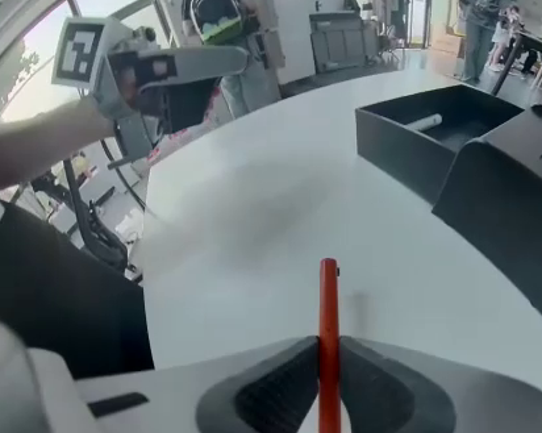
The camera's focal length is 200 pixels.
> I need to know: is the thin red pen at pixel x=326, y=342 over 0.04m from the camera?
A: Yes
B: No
A
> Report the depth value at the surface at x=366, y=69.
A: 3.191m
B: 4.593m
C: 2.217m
C
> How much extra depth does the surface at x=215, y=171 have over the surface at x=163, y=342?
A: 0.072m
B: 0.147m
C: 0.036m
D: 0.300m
B
